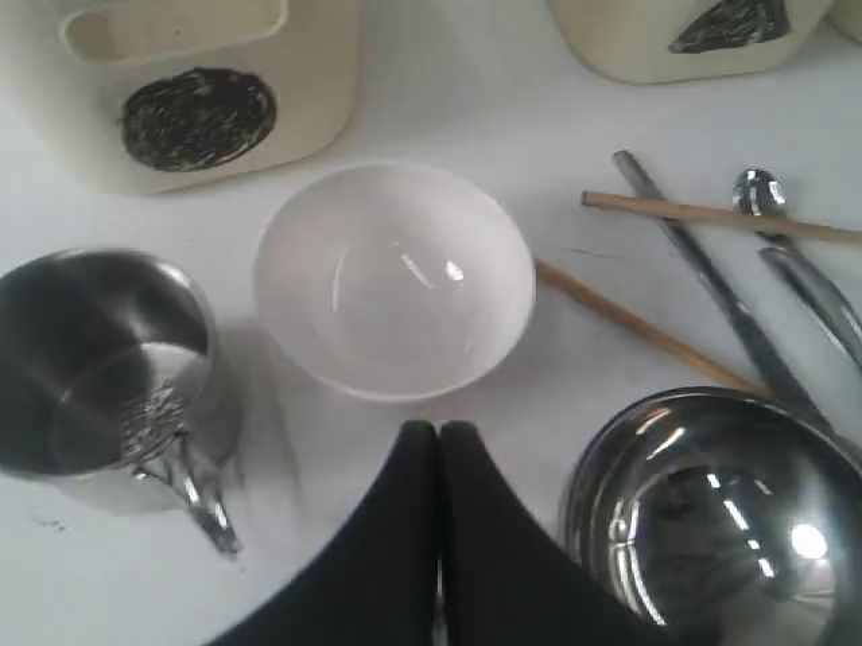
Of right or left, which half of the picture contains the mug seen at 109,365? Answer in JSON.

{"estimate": "left"}

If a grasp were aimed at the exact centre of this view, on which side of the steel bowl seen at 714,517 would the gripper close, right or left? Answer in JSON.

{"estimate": "left"}

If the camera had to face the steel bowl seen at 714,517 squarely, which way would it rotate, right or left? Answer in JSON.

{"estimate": "right"}

